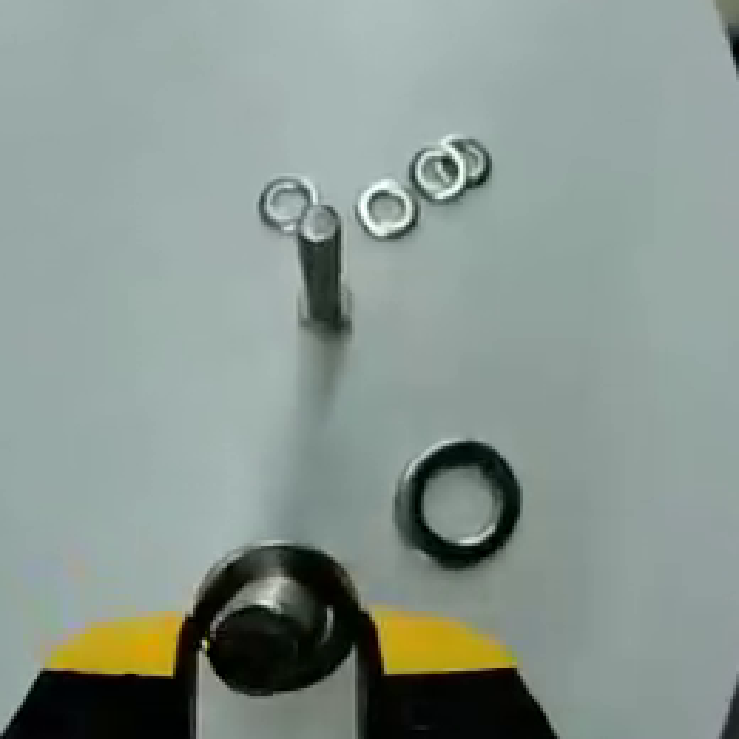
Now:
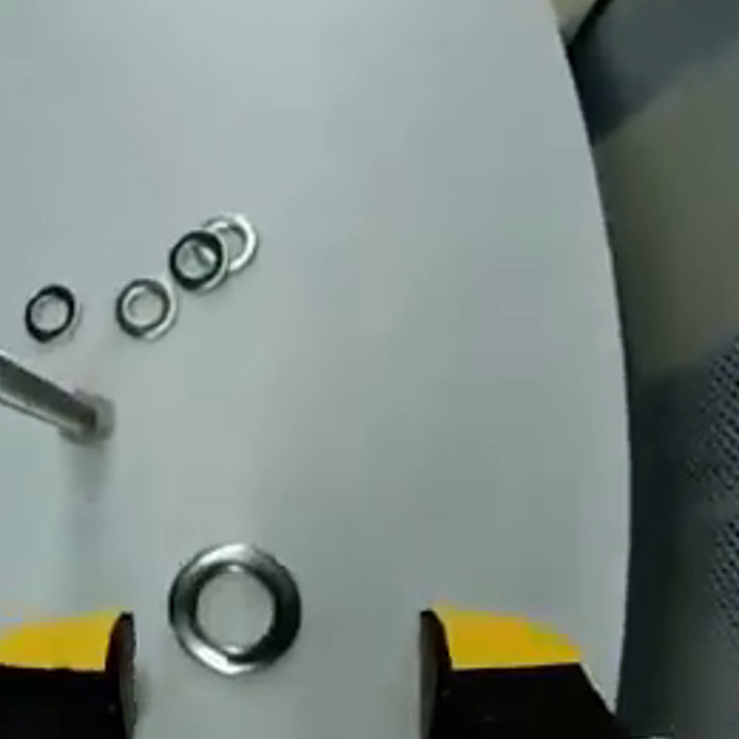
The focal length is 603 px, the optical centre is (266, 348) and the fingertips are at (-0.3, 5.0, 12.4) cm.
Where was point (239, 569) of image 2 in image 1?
[470, 464]
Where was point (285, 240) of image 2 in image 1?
[514, 168]
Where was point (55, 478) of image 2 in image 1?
[288, 365]
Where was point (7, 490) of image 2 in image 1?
[232, 373]
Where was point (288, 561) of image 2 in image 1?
[513, 462]
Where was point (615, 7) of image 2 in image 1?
out of view
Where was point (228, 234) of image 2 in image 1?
[464, 153]
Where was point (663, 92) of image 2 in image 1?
out of view
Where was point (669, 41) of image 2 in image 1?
out of view
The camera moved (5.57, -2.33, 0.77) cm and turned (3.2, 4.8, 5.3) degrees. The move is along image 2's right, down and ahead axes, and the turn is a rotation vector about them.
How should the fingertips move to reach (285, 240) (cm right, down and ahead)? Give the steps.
In image 1: (514, 168)
Lens distortion: too large to triangulate
Estimated depth ≈ 18.8 cm
Right of the camera = (x − centre x) × depth / focal length = (285 − 266) × 18.8 / 603 = 0.6 cm
Down from the camera = (y − centre y) × depth / focal length = (240 − 348) × 18.8 / 603 = -3.4 cm
Offset = (right, down, depth) − fingertips = (0.6, -3.4, 18.8) − (-0.3, 5.0, 12.4) = (0.9, -8.4, 6.4) cm
Is that point where the fingertips would close? no
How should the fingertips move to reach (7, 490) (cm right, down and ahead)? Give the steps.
In image 1: (232, 373)
Lens distortion: too large to triangulate
Estimated depth ≈ 16.9 cm
Right of the camera ≈ -7.9 cm
Down from the camera ≈ 4.4 cm
Offset = (right, down, depth) − fingertips = (-7.9, 4.4, 16.9) − (-0.3, 5.0, 12.4) = (-7.6, -0.6, 4.5) cm
Is that point where the fingertips would close? no
